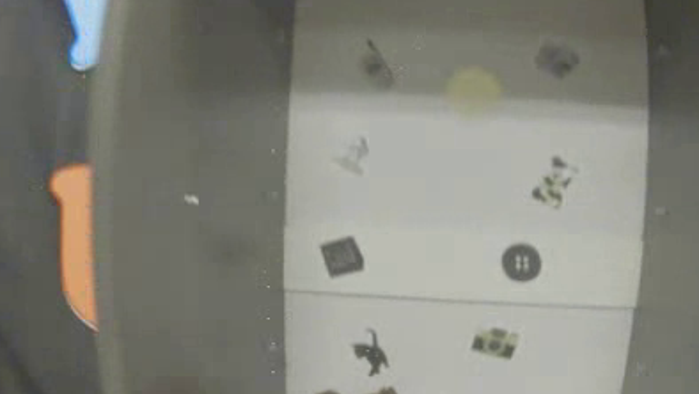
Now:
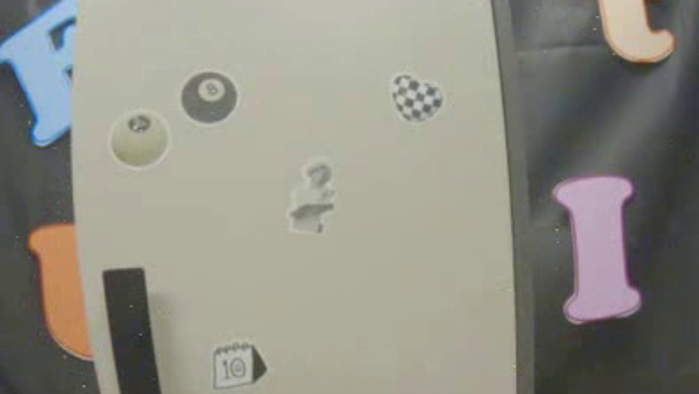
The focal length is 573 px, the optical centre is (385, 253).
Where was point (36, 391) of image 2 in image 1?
[41, 358]
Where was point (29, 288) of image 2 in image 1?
[45, 239]
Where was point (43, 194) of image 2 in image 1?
[72, 128]
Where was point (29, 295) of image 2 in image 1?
[44, 248]
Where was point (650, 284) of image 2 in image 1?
out of view
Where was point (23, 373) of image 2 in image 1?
[29, 337]
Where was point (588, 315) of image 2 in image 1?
out of view
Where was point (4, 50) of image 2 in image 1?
out of view
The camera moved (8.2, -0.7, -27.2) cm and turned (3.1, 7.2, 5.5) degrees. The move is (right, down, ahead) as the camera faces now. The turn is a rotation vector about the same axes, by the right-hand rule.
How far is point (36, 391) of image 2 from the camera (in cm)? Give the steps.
Same point in image 1: (41, 358)
Lens distortion: too large to triangulate
Depth ≈ 100.7 cm
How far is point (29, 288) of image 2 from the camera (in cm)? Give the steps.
Same point in image 1: (45, 239)
Lens distortion: too large to triangulate
Depth ≈ 102.9 cm
